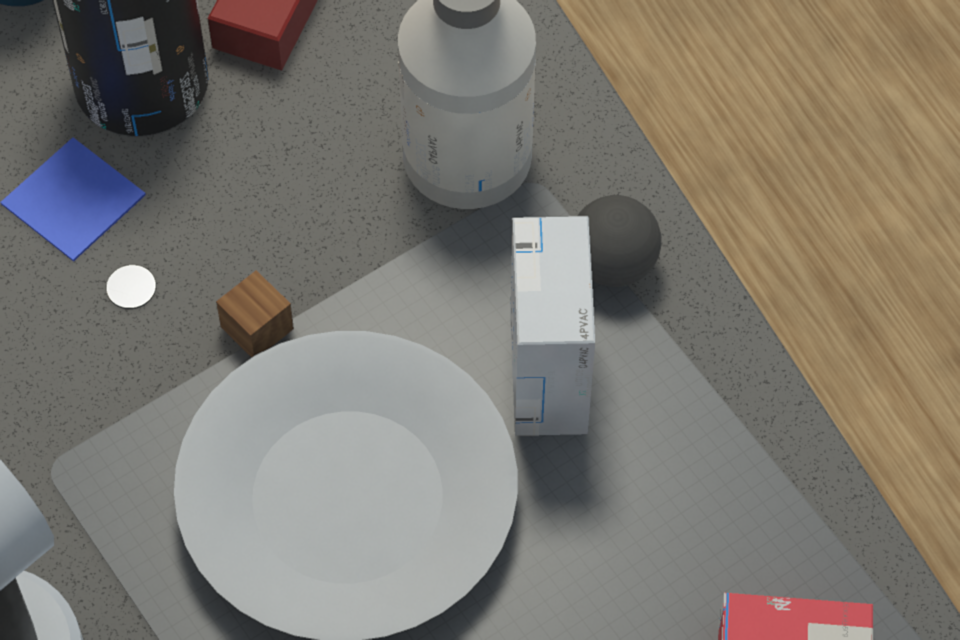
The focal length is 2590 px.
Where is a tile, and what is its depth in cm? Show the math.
Location: (73, 199)
Opposite edges: (37, 231), (109, 165)
Span in pixels = sqrt((109 - 37)**2 + (231 - 165)**2) = 98 px
Physical span ~ 4.8 cm
Depth = focal length * physical span / span in pixels = 2590 * 4.8 / 98 = 126.9 cm
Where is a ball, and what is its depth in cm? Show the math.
Location: (621, 240)
Opposite edges: (612, 195), (632, 283)
Span in pixels = sqrt((632 - 612)**2 + (283 - 195)**2) = 90 px
Physical span ~ 4.1 cm
Depth = focal length * physical span / span in pixels = 2590 * 4.1 / 90 = 118.0 cm
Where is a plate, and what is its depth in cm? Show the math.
Location: (345, 485)
Opposite edges: (174, 485), (516, 485)
Span in pixels = 516 - 174 = 342 px
Physical span ~ 15.1 cm
Depth = focal length * physical span / span in pixels = 2590 * 15.1 / 342 = 114.4 cm
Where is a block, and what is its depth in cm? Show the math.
Location: (255, 314)
Opposite edges: (230, 290), (280, 339)
Span in pixels = sqrt((280 - 230)**2 + (339 - 290)**2) = 70 px
Physical span ~ 3.3 cm
Depth = focal length * physical span / span in pixels = 2590 * 3.3 / 70 = 122.1 cm
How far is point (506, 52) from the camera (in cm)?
115.2
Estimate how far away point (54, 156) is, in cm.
125.1
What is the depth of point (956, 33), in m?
2.314
